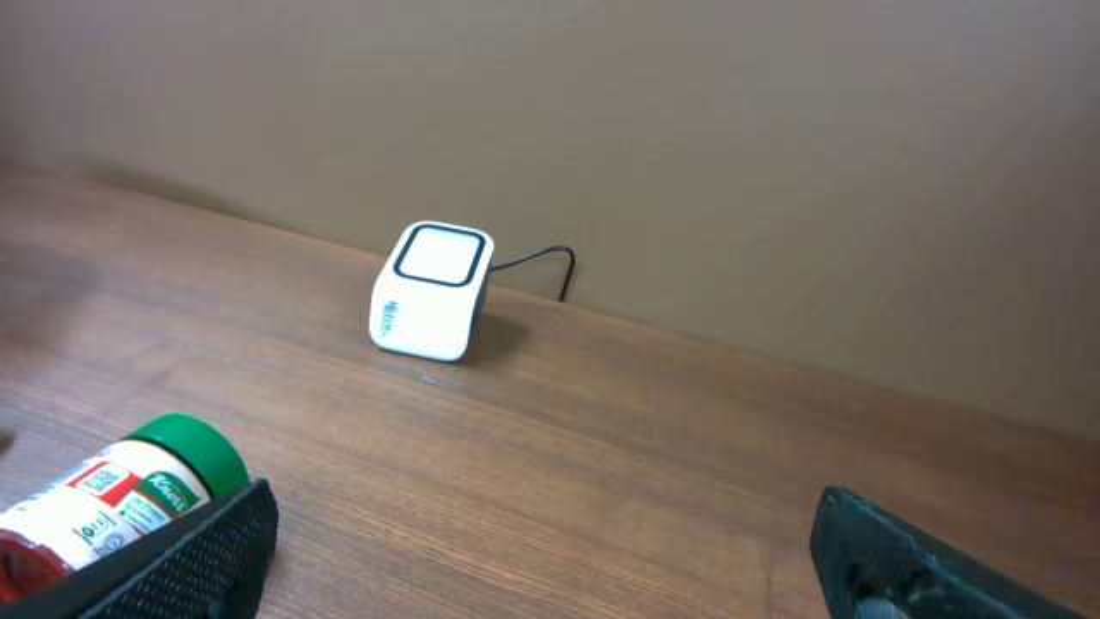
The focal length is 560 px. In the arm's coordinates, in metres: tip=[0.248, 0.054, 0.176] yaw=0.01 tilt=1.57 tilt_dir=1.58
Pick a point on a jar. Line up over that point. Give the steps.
Jar: at (169, 470)
Going straight down, the gripper lands: below the image
Error right in the image ≈ -0.156 m
Error up in the image ≈ 0.128 m
Image right, in the arm's axes = (cos(yaw), sin(yaw)) = (cos(0.01), sin(0.01)) = (1.000, 0.010)
Image up, in the arm's axes = (-sin(yaw), cos(yaw)) = (-0.010, 1.000)
Move = error right · image right + error up · image up = -0.156 · (1.000, 0.010) + 0.128 · (-0.010, 1.000) = (-0.157, 0.126) m
Goal = tip + move = (0.248, 0.054) + (-0.157, 0.126) = (0.091, 0.180) m
Distance to move = √((-0.157)² + 0.126²) = 0.201 m
Lined up before the move (within 0.02 m)? 0.201 ≥ 0.02, so no
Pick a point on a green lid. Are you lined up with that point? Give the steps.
Green lid: at (177, 432)
Going straight down, the gripper lands: below the image
Error right in the image ≈ -0.165 m
Error up in the image ≈ 0.149 m
Image right, in the arm's axes = (cos(yaw), sin(yaw)) = (cos(0.01), sin(0.01)) = (1.000, 0.010)
Image up, in the arm's axes = (-sin(yaw), cos(yaw)) = (-0.010, 1.000)
Move = error right · image right + error up · image up = -0.165 · (1.000, 0.010) + 0.149 · (-0.010, 1.000) = (-0.166, 0.147) m
Goal = tip + move = (0.248, 0.054) + (-0.166, 0.147) = (0.082, 0.201) m
Distance to move = √((-0.166)² + 0.147²) = 0.222 m
Lined up (within 0.02 m)? 0.222 ≥ 0.02, so no
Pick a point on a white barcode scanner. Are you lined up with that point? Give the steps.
White barcode scanner: at (433, 277)
Going straight down, the gripper lands: below the image
Error right in the image ≈ -0.084 m
Error up in the image ≈ 0.389 m
Image right, in the arm's axes = (cos(yaw), sin(yaw)) = (cos(0.01), sin(0.01)) = (1.000, 0.010)
Image up, in the arm's axes = (-sin(yaw), cos(yaw)) = (-0.010, 1.000)
Move = error right · image right + error up · image up = -0.084 · (1.000, 0.010) + 0.389 · (-0.010, 1.000) = (-0.088, 0.388) m
Goal = tip + move = (0.248, 0.054) + (-0.088, 0.388) = (0.160, 0.442) m
Distance to move = √((-0.088)² + 0.388²) = 0.398 m
Lined up (within 0.02 m)? 0.398 ≥ 0.02, so no
